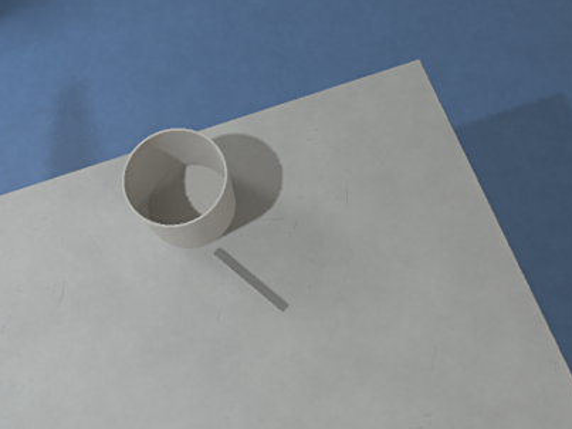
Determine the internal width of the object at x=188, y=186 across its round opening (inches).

4.1 inches

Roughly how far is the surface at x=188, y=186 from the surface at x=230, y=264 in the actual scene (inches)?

4.4 inches

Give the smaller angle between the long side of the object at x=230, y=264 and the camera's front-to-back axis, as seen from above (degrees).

46°

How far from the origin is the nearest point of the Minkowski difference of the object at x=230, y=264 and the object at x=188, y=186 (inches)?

0.4 inches

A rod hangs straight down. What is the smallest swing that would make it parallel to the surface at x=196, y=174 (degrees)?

89°

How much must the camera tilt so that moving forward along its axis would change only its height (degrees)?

20°

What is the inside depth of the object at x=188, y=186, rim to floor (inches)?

3.2 inches

